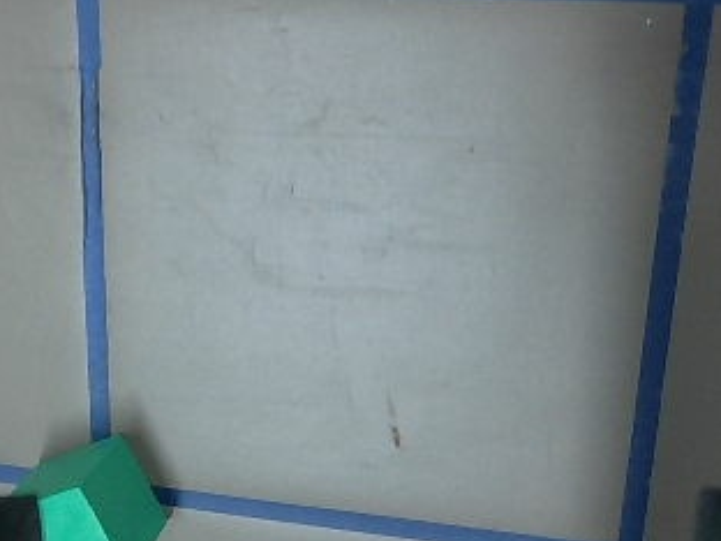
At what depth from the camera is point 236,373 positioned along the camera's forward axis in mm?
479

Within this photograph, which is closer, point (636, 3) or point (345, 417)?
point (636, 3)

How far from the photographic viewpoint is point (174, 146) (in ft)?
1.479

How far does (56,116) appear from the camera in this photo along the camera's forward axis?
455mm

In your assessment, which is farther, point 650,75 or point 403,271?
point 403,271

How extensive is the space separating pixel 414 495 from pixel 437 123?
0.166 m

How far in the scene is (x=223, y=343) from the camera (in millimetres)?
475

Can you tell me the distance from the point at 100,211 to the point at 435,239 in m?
0.146

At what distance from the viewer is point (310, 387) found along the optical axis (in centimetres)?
47.5

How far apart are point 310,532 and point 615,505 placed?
0.136m

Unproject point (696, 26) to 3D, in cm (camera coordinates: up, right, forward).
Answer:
(9.0, 12.3, 40.4)

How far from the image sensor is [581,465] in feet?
1.527

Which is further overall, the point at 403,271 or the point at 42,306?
the point at 42,306

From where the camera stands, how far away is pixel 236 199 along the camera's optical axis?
1.488 ft

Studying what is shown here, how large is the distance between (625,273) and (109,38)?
230mm

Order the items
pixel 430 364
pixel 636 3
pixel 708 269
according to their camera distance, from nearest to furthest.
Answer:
pixel 636 3, pixel 708 269, pixel 430 364

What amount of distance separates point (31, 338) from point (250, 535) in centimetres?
13.7

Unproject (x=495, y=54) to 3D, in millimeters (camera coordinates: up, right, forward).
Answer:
(83, 52, 419)

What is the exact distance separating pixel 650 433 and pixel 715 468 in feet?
0.097

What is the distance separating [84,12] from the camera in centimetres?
43.9

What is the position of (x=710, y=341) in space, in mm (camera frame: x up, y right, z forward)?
(-28, 138, 440)

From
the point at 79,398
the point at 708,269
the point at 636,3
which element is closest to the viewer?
the point at 636,3

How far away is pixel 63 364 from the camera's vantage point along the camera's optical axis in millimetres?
491
